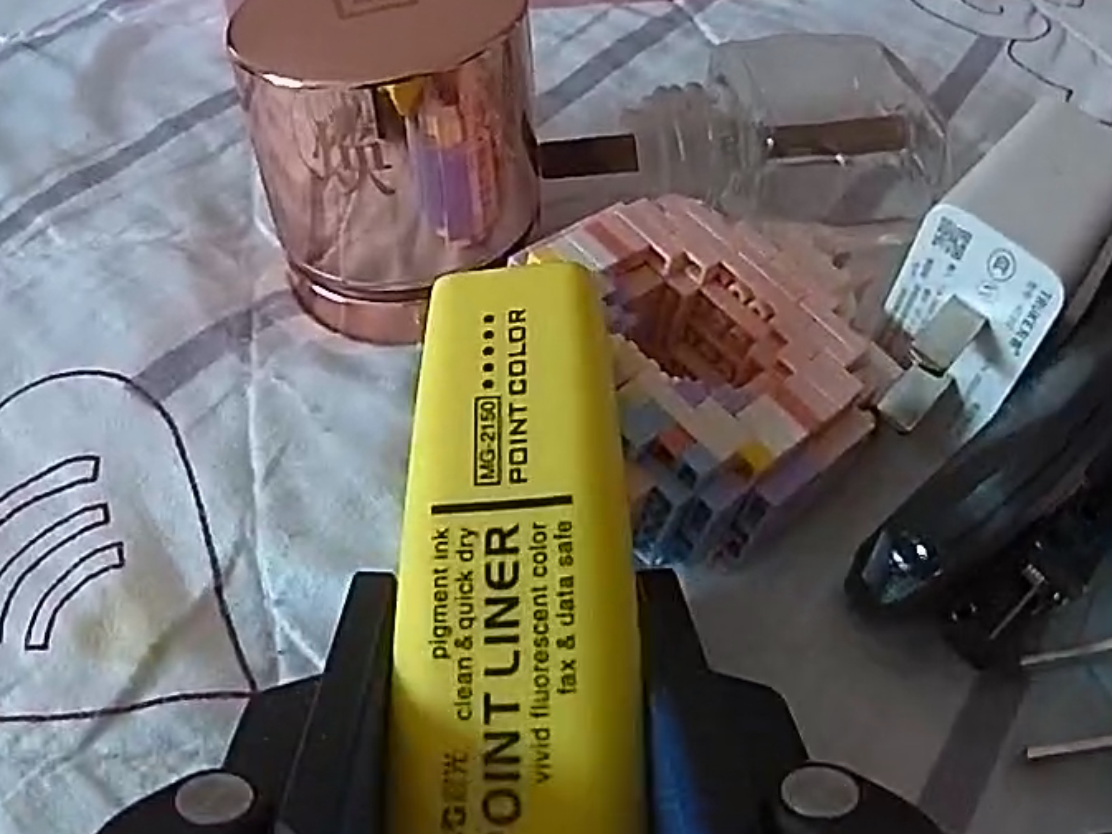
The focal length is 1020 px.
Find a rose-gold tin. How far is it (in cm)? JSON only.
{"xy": [389, 127], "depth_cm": 14.1}
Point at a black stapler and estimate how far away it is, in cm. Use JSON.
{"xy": [1091, 392], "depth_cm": 11.3}
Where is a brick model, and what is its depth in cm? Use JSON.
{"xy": [727, 392], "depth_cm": 12.7}
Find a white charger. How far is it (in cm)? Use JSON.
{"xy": [1005, 243], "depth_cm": 12.4}
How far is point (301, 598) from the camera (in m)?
0.13
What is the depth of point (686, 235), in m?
0.14
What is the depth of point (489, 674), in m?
0.09
